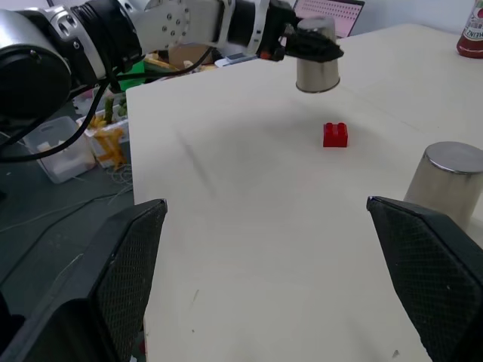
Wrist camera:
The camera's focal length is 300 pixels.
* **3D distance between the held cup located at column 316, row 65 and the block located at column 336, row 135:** 9.2 cm
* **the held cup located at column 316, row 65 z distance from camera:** 37.8 cm
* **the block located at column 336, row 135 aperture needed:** 3.0 cm
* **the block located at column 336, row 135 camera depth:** 38.0 cm
